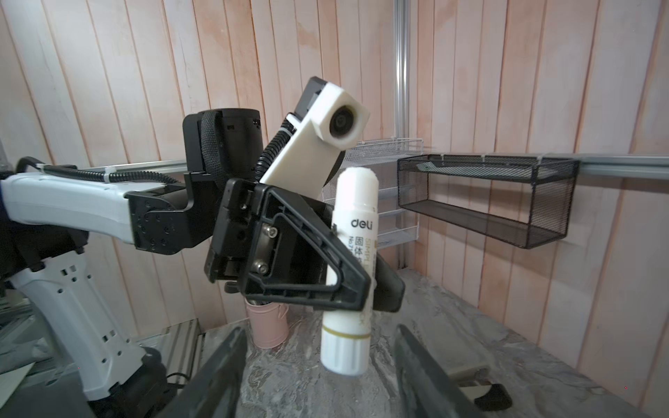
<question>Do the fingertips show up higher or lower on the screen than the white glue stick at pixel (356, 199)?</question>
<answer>The fingertips are lower in the picture.</answer>
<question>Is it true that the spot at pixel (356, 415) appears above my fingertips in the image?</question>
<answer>No.</answer>
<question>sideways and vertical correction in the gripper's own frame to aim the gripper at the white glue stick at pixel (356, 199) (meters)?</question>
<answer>It's 0.021 meters right and 0.036 meters up.</answer>
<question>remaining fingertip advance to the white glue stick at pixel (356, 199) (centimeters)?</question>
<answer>Close to 4.6 centimeters.</answer>
